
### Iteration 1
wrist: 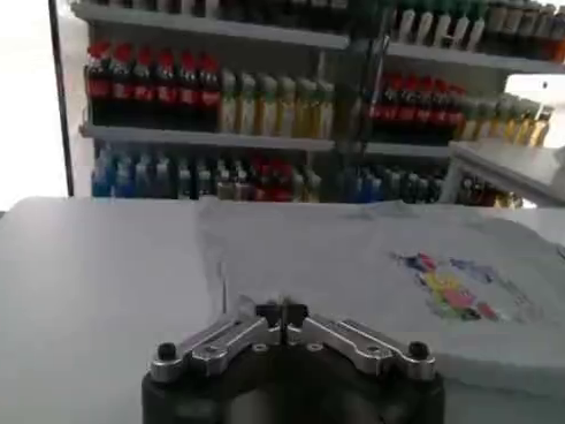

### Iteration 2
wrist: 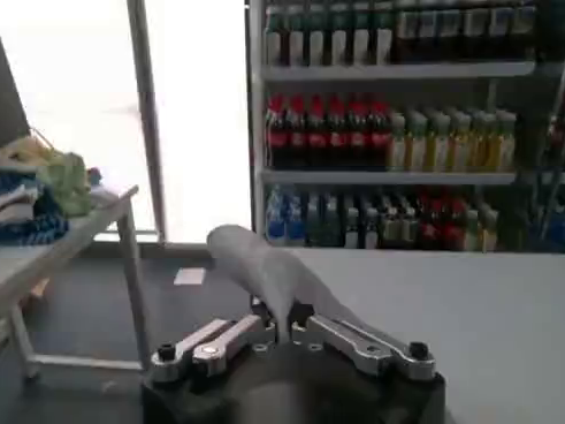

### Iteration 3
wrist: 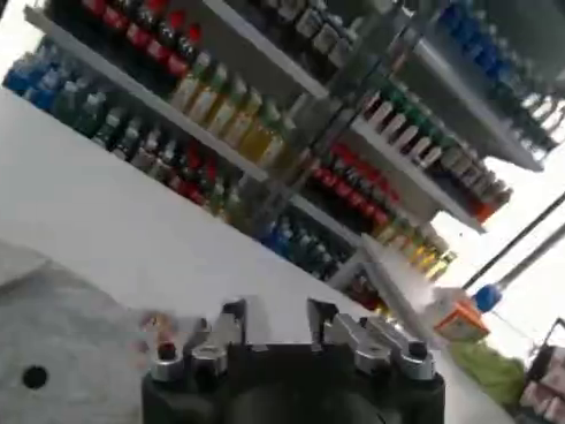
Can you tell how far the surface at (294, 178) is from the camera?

131.9 centimetres

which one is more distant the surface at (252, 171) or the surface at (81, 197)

the surface at (252, 171)

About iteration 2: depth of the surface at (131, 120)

204.0 centimetres

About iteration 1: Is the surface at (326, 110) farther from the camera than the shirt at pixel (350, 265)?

yes

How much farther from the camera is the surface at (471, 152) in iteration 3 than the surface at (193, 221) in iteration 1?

102.2 centimetres

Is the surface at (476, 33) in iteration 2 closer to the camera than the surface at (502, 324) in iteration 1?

no

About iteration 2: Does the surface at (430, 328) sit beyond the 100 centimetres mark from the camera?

no

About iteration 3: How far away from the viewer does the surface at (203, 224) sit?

56.8 centimetres

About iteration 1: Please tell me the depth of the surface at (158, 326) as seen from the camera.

35.2 centimetres

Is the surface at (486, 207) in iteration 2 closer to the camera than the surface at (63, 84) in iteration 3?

no

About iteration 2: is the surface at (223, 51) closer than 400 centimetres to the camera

yes

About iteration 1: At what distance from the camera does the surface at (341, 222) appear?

62.0 centimetres

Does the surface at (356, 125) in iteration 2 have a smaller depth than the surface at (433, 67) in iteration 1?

yes

